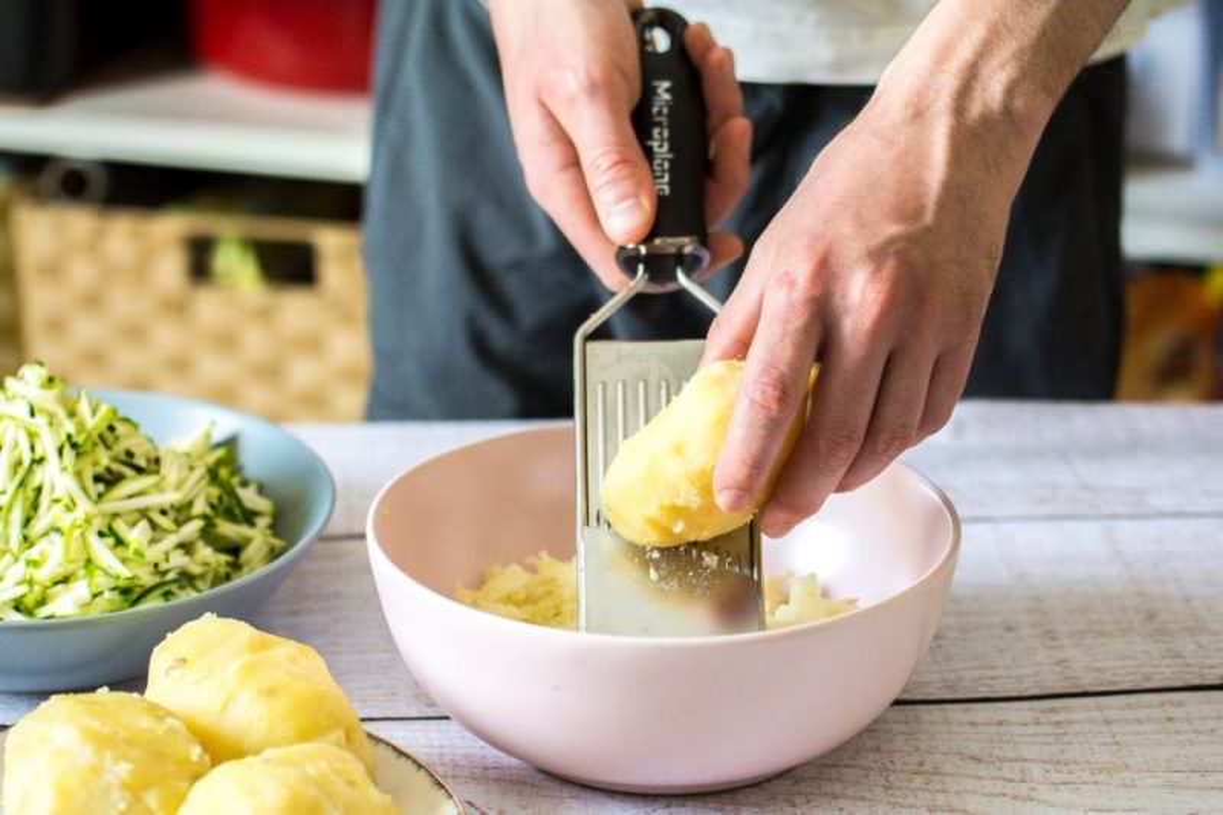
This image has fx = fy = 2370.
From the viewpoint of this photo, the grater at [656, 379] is 97.0 cm away.
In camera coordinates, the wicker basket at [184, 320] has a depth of 198.0 cm.
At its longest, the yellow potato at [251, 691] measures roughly 7.9 cm.
